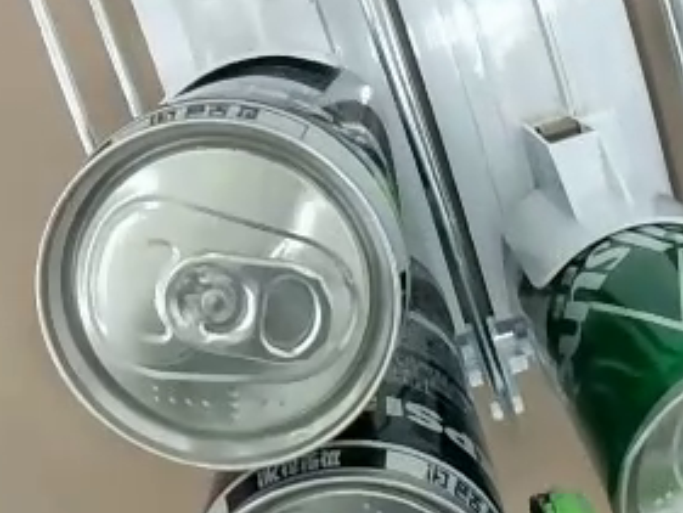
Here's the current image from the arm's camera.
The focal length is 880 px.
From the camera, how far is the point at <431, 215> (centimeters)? About 26.0 centimeters.
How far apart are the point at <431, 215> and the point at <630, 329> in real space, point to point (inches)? Estimated: 4.4 inches.
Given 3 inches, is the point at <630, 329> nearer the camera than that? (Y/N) N
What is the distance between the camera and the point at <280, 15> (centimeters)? Close to 24.5 centimeters.
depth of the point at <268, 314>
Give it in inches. 4.9 inches, roughly.
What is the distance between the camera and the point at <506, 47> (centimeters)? 24.7 centimeters or so.
